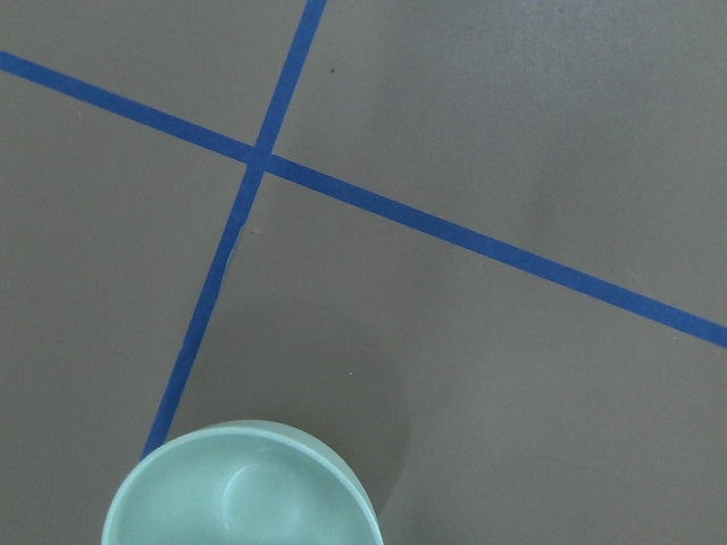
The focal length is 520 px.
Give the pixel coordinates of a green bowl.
(x=237, y=487)
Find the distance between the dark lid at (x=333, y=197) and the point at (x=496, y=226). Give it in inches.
not in the image
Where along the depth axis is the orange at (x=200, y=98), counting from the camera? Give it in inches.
can't see any orange
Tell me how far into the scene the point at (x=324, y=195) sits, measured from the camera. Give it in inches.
11.0
